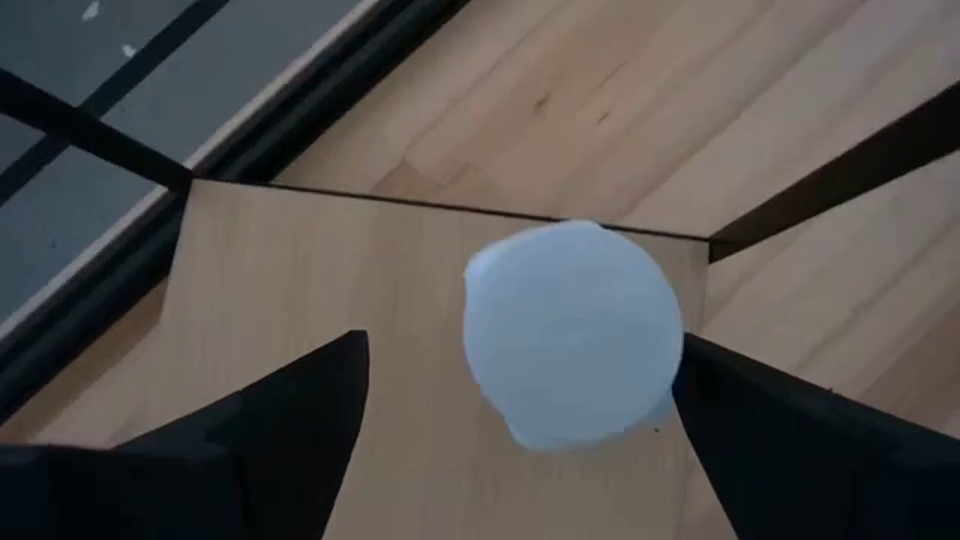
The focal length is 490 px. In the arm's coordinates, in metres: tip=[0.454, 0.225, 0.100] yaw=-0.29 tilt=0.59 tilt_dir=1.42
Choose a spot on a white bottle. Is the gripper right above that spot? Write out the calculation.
White bottle: pixel (572, 317)
Going straight down, the gripper lands at: (528, 359)
Error right in the image ≈ 0.008 m
Error up in the image ≈ 0.004 m
Image right, in the arm's axes = (cos(yaw), sin(yaw)) = (cos(-0.29), sin(-0.29)) = (0.958, -0.286)
Image up, in the arm's axes = (-sin(yaw), cos(yaw)) = (0.286, 0.958)
Move = error right × image right + error up × image up = 0.008 × (0.958, -0.286) + 0.004 × (0.286, 0.958) = (0.009, 0.002) m
Target = tip + move = (0.454, 0.225) + (0.009, 0.002) = (0.463, 0.227) m
Length of the move = √(0.009² + 0.002²) = 0.009 m
Lined up (within 0.02 m)? 0.009 < 0.02, so yes
